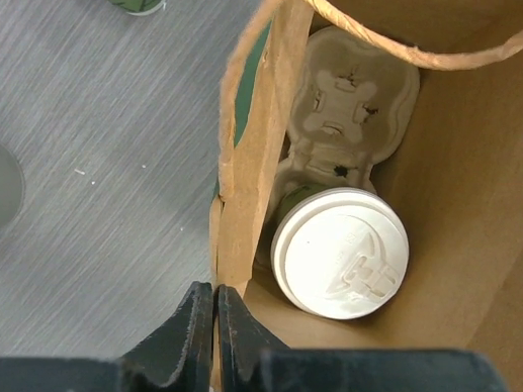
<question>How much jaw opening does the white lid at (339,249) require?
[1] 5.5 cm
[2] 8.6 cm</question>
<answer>[2] 8.6 cm</answer>
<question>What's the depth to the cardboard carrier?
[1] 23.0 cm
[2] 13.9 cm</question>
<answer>[1] 23.0 cm</answer>
